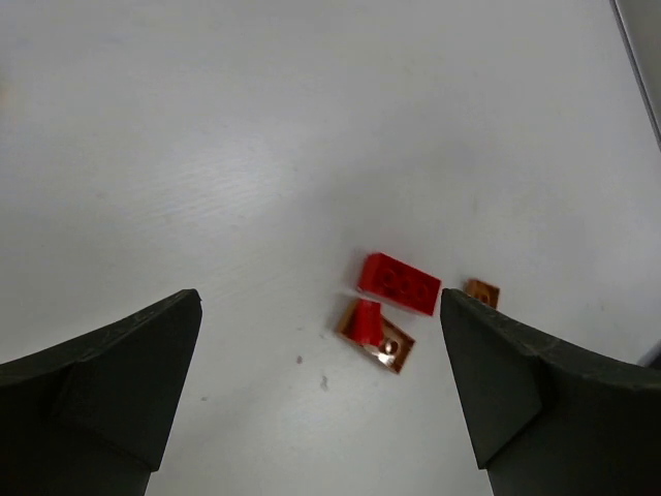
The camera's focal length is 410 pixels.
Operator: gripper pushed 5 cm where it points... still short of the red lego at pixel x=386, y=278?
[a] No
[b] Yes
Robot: [b]
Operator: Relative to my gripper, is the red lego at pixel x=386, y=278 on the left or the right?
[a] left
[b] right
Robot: [b]
